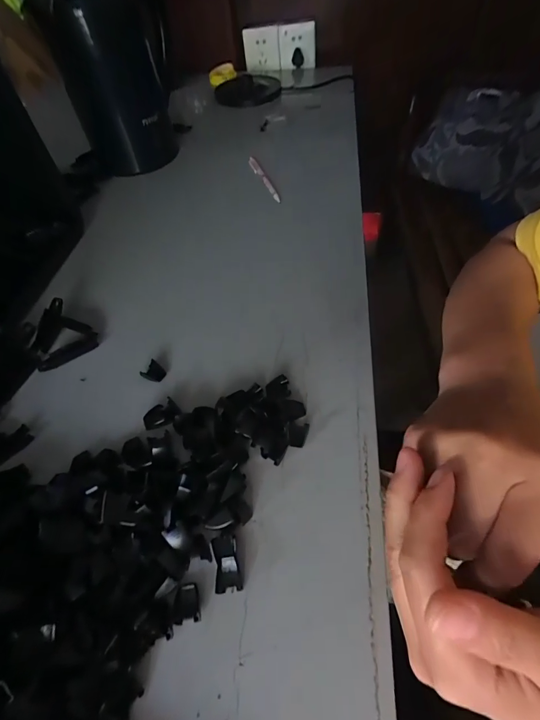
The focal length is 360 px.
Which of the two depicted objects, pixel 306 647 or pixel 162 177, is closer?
pixel 306 647

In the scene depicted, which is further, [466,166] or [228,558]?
[466,166]

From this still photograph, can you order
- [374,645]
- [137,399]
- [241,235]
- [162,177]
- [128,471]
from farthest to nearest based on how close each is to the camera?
1. [241,235]
2. [162,177]
3. [137,399]
4. [128,471]
5. [374,645]

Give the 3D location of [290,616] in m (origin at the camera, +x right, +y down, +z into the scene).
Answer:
(0.014, 0.175, 0.247)

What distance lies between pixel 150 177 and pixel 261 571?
670 millimetres

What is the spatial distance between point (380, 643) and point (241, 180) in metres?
0.799

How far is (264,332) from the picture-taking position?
2.885 ft

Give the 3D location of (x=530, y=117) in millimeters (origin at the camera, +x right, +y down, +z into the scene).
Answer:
(593, -552, 823)

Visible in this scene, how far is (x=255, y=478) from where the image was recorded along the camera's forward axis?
0.990 feet

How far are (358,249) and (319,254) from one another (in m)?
0.100

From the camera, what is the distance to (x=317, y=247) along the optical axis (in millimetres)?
885

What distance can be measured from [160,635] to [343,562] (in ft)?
0.436

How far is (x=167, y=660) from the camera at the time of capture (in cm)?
23.5

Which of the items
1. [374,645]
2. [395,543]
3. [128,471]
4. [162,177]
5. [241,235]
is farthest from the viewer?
[241,235]

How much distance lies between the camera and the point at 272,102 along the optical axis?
790 millimetres

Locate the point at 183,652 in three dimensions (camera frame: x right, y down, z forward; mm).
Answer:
(-57, 191, 237)

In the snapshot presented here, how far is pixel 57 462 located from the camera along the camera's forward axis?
323 mm

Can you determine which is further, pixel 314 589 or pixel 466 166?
pixel 466 166

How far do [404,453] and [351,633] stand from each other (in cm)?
15.1

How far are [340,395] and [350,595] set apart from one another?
0.164 metres

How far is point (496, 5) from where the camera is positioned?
35.42 inches

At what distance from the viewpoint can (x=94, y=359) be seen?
39.2 cm

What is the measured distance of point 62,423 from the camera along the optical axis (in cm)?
35.1
